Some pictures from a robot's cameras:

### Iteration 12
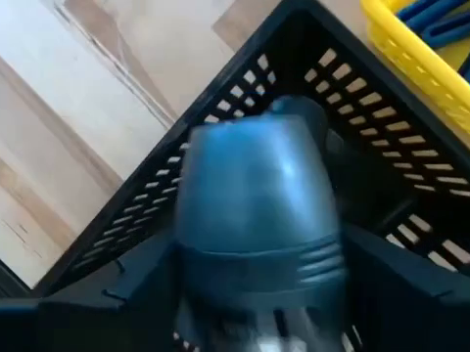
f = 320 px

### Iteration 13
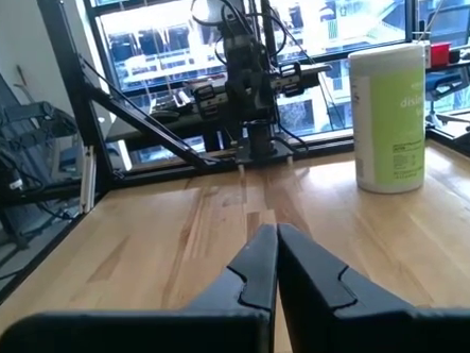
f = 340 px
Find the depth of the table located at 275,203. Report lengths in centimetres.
56.5

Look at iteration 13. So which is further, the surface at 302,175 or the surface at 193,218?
surface at 302,175

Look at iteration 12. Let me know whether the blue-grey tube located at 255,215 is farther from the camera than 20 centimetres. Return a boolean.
false

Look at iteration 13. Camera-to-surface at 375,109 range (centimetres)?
48.1

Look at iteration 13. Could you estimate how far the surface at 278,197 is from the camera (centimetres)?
58.0

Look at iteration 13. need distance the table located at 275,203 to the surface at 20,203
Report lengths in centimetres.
60.5

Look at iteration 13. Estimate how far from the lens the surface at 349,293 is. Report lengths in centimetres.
6.1

